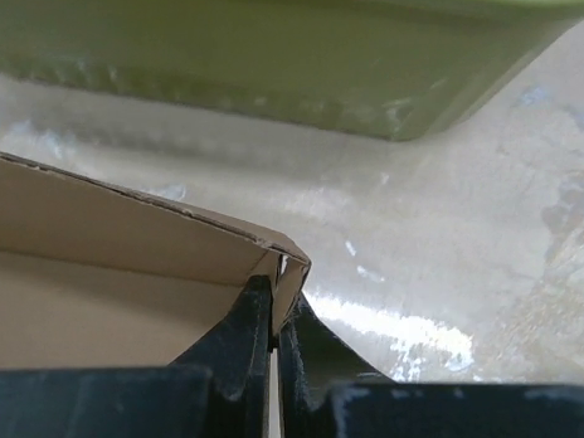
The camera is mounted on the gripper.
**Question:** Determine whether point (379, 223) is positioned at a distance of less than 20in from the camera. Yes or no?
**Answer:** Yes.

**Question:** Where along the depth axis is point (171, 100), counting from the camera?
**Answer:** Approximately 28.8cm.

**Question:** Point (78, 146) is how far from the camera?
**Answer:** Approximately 30.2cm.

